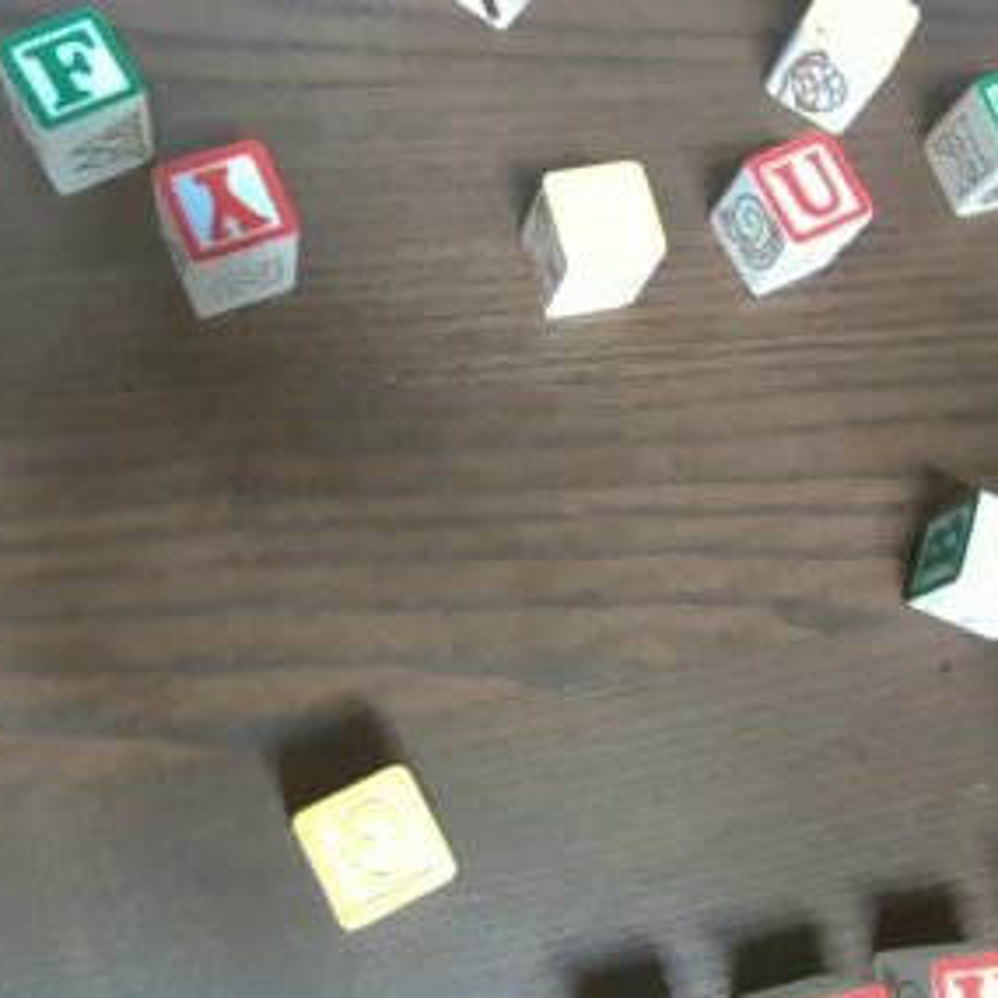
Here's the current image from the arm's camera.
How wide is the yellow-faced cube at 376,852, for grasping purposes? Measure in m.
About 0.030 metres.
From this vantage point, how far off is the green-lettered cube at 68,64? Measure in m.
Close to 0.298 metres.
